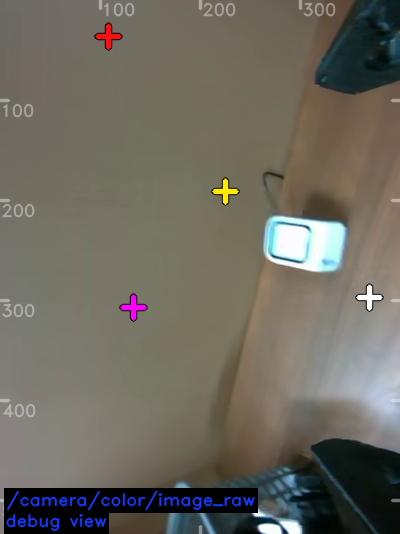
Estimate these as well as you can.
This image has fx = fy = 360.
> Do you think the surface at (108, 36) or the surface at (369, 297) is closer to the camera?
The surface at (108, 36).
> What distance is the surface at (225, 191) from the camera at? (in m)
0.713 metres.
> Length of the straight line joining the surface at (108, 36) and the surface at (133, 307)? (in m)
0.458 metres.
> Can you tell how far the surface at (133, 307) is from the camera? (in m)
0.715 metres.
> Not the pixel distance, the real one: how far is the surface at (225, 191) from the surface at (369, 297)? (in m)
0.328 metres.
